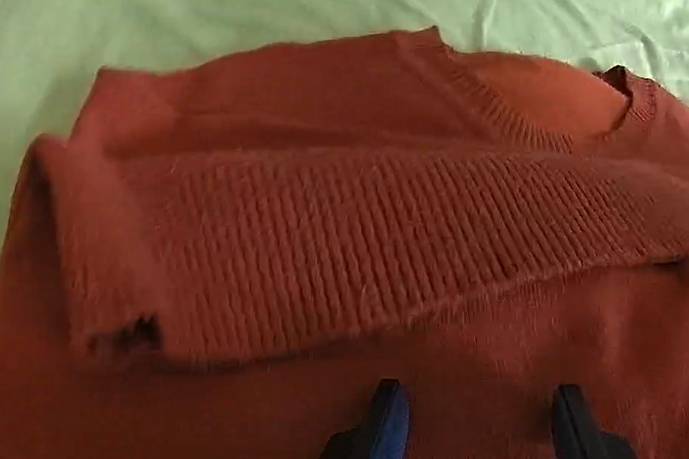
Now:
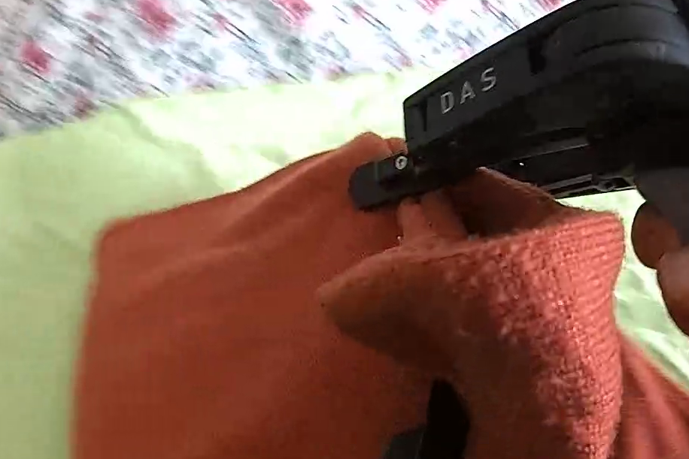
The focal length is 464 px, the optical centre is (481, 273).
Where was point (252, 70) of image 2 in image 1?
out of view
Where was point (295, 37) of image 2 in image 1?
out of view
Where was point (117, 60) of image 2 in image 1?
out of view
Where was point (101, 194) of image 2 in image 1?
out of view
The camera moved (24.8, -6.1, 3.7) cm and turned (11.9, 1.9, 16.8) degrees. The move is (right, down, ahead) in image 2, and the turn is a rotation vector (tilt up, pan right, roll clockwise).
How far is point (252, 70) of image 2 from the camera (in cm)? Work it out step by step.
Match in image 1: out of view, so can't triangulate
Estimated depth: about 41.5 cm
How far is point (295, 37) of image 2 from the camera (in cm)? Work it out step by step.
Match in image 1: out of view, so can't triangulate
Estimated depth: about 41.9 cm
